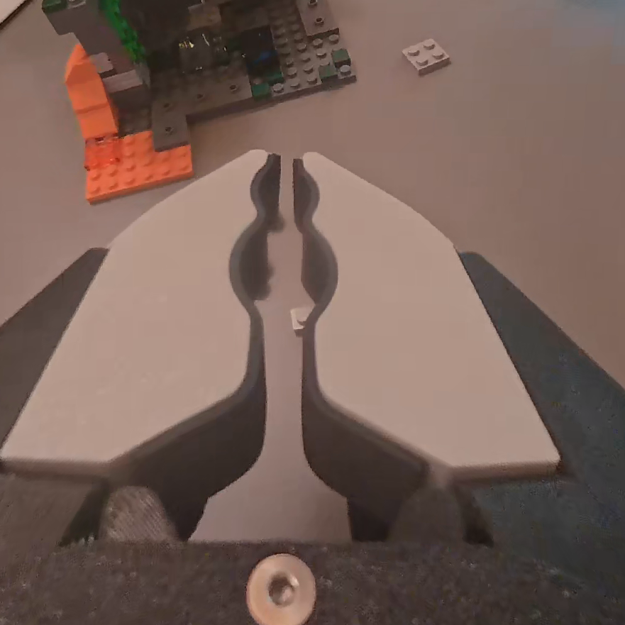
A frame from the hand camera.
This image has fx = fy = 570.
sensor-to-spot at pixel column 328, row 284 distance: 9.3 centimetres
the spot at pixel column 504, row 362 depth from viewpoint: 8.0 centimetres
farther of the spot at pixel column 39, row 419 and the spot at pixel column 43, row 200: the spot at pixel column 43, row 200
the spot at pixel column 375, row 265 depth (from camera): 9.3 centimetres
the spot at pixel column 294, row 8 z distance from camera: 27.4 centimetres
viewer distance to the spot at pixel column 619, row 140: 21.4 centimetres
